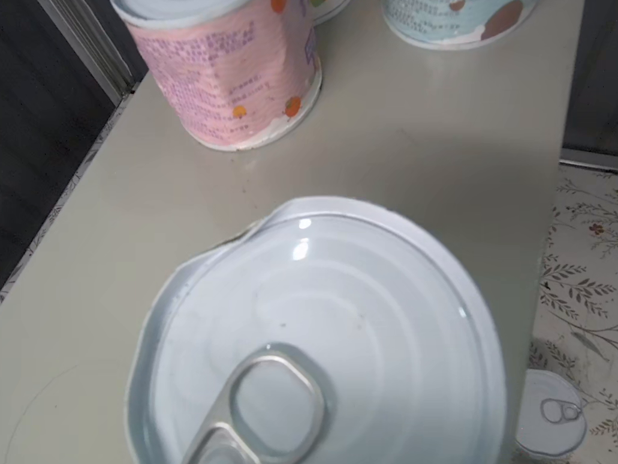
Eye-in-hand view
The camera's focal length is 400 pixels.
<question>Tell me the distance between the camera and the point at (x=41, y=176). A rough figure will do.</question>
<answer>The camera is 726 mm from the point at (x=41, y=176).</answer>
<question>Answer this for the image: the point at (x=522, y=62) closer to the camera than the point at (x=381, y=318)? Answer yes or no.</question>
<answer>no</answer>
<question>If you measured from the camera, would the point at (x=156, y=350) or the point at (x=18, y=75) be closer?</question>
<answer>That's the point at (x=156, y=350).</answer>
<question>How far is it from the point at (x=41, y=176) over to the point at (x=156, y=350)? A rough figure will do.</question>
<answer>The distance is about 789 mm.</answer>
